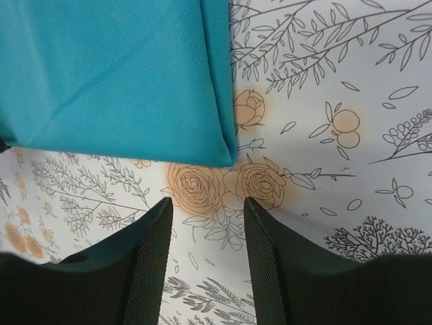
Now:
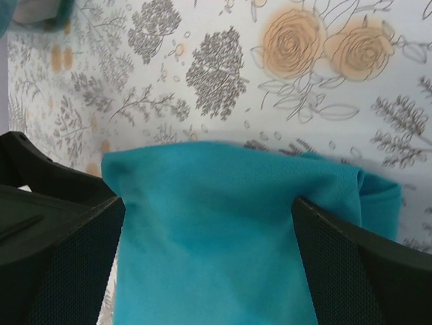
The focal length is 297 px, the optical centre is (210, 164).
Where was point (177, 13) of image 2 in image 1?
out of view
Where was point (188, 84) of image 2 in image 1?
out of view
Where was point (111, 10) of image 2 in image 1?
out of view
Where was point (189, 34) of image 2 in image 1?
out of view
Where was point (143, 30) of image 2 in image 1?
out of view
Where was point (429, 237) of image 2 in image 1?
out of view
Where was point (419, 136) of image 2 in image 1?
out of view
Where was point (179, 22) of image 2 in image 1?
out of view
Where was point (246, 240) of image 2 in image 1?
out of view
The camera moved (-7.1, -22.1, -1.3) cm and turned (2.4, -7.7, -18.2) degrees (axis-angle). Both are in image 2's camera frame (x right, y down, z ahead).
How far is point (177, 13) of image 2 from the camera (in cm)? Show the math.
In image 1: out of view, so can't triangulate
Estimated depth ≈ 23.4 cm
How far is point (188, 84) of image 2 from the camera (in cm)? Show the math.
In image 1: out of view, so can't triangulate
Estimated depth ≈ 23.3 cm
